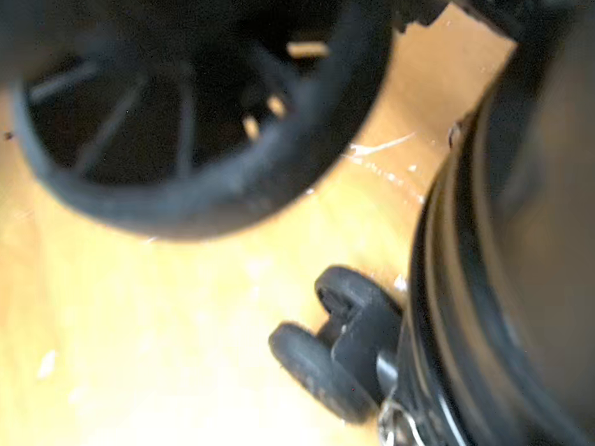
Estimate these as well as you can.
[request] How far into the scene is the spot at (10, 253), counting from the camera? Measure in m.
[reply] 0.281 m
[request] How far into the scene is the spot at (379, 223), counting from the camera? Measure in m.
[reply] 0.244 m
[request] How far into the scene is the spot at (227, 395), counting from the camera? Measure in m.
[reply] 0.206 m
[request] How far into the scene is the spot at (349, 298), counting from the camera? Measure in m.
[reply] 0.182 m
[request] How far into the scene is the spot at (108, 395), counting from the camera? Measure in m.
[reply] 0.219 m
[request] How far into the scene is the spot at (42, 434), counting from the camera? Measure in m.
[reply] 0.215 m
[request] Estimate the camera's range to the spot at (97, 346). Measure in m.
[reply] 0.235 m
